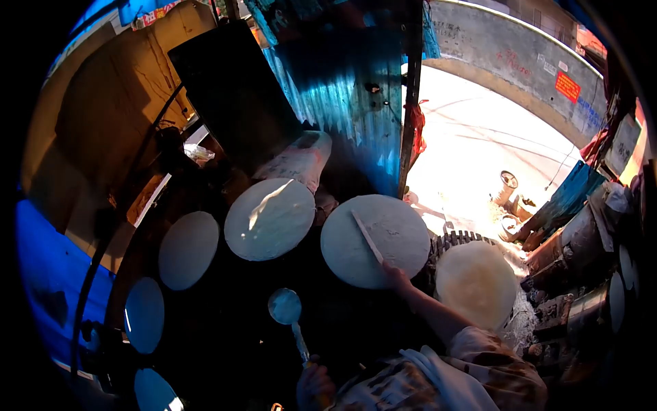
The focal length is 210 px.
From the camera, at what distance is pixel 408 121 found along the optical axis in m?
1.021

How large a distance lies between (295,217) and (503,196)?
2.314 meters

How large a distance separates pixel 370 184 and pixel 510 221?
1530 millimetres

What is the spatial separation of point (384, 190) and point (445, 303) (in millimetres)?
983

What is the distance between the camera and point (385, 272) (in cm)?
60.1

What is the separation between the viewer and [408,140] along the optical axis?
110.1 cm

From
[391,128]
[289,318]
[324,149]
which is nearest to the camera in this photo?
[289,318]

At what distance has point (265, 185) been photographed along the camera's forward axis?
0.854 metres

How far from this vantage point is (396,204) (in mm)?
799

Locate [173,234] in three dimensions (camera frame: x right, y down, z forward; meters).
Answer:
(-0.792, 0.106, 0.781)

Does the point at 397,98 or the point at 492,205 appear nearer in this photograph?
the point at 397,98

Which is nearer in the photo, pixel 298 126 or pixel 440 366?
pixel 440 366

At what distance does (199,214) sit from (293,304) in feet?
2.042

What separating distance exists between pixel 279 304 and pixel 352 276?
0.240m

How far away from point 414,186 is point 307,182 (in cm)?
151.1

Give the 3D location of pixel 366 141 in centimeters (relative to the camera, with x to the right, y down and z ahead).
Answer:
(17.7, -43.0, 121.7)

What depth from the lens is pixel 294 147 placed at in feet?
3.913

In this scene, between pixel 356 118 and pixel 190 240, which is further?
pixel 356 118

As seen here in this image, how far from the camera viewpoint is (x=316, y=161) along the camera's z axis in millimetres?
1167

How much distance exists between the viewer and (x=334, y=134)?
1.271 metres

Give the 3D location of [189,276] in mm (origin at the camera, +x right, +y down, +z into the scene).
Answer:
(-596, 258, 661)

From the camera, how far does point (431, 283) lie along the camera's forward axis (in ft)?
2.325

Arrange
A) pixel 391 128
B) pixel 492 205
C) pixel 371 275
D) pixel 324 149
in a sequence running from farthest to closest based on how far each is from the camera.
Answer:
1. pixel 492 205
2. pixel 324 149
3. pixel 391 128
4. pixel 371 275
